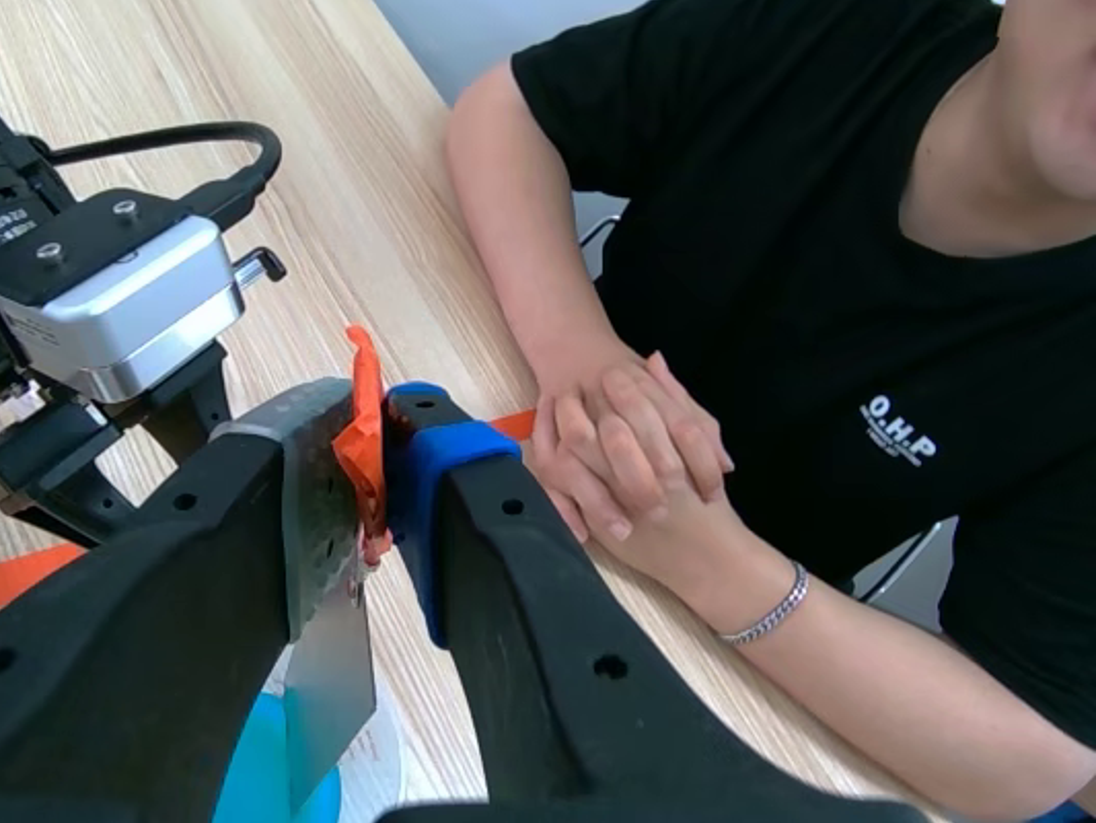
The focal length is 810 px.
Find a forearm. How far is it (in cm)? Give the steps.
Location: (508, 173)
Edge pixels: (470, 234), (569, 198)
Size in the image = sqrt((569 - 470)^2 + (234 - 198)^2) = 105 px
Physical size ≈ 7.9 cm
Distance = focal length * physical size / size in the image = 810 * 7.9 / 105 = 60.9 cm
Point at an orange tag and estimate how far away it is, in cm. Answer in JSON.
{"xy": [358, 449], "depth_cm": 11.0}
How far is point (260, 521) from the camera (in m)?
0.096
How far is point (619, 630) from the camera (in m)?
0.071
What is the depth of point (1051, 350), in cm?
48.6
